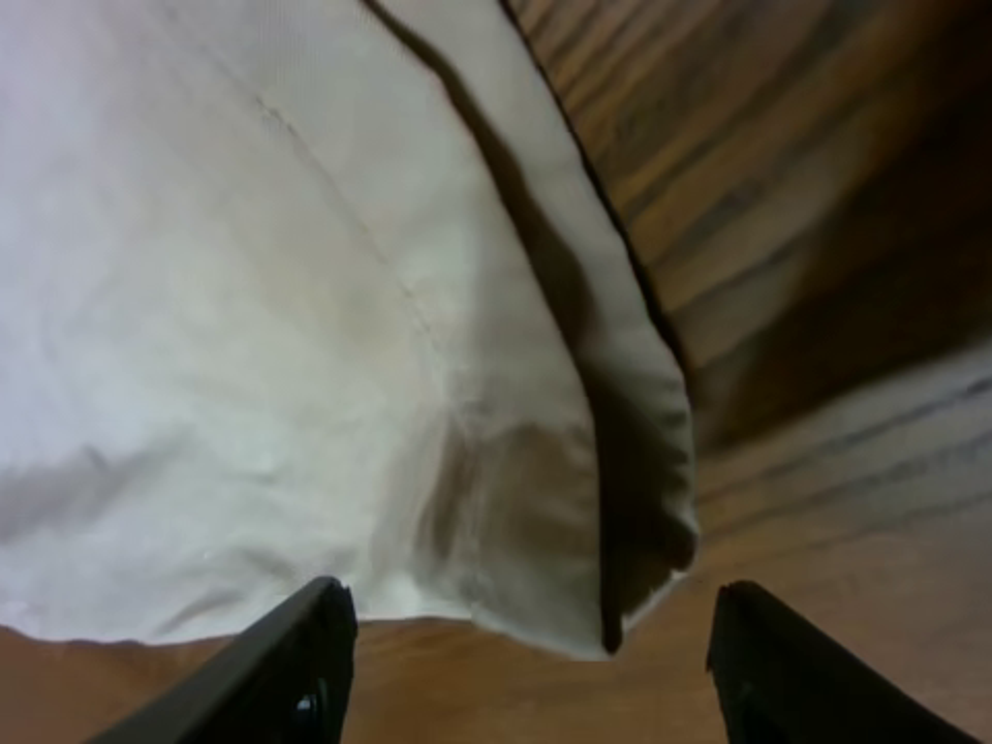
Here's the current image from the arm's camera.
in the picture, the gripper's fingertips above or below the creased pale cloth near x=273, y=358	below
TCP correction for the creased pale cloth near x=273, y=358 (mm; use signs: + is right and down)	(-49, -20)
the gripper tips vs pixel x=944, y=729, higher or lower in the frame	higher
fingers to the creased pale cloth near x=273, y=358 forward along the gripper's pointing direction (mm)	44
